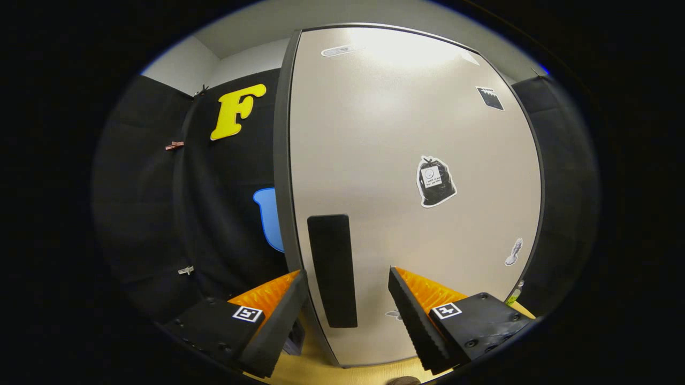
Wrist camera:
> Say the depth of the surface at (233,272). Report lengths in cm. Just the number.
61.0
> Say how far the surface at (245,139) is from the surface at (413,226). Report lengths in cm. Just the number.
69.8
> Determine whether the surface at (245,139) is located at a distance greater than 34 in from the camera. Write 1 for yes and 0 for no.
0
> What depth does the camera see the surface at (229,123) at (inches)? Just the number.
21.9
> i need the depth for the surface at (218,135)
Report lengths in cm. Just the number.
55.6
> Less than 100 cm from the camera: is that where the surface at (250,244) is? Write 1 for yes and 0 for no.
1
